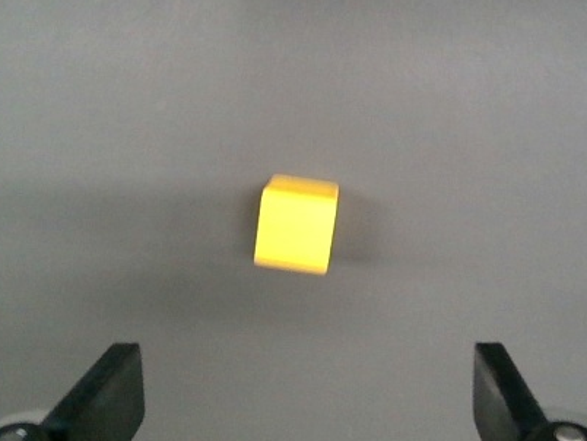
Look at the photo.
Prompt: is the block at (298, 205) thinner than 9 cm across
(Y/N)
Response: Y.

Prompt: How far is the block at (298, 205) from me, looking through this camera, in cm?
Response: About 38.1 cm from the camera.

